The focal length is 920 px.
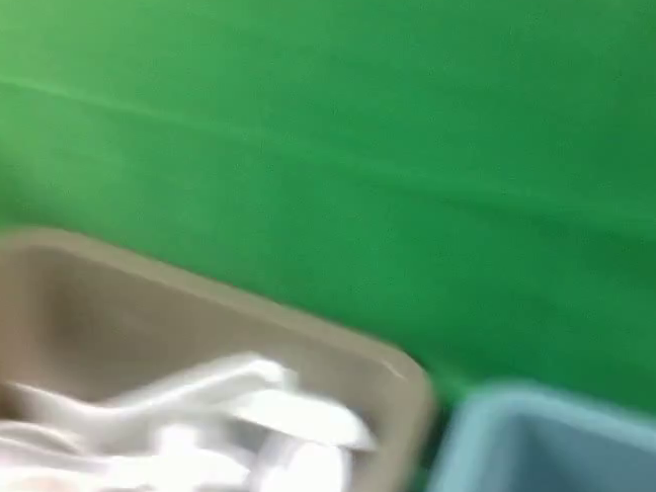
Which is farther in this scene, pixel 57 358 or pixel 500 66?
pixel 57 358

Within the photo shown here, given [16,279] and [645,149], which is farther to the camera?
[16,279]

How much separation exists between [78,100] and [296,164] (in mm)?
103

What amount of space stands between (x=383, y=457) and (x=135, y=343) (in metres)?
0.14

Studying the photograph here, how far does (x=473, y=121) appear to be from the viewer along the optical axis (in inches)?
14.48

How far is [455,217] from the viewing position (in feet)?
1.30

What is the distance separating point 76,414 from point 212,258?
95 mm

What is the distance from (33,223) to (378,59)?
0.21m

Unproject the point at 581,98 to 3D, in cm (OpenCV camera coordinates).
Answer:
(9.8, -5.7, 34.9)

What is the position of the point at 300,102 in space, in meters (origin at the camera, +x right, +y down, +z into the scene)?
(-0.011, -0.060, 0.390)

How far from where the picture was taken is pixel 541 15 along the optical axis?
33.7 cm

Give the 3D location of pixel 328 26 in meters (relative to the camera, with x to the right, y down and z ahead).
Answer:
(0.001, -0.086, 0.368)

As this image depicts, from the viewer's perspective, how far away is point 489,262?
403mm

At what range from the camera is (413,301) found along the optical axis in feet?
1.41

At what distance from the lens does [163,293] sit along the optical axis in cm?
44.9

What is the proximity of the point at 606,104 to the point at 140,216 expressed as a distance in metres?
0.23

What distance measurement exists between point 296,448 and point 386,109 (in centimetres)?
15.7

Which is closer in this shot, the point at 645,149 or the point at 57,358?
the point at 645,149

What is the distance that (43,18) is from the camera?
41.3cm

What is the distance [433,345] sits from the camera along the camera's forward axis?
441mm

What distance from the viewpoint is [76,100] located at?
43.1cm
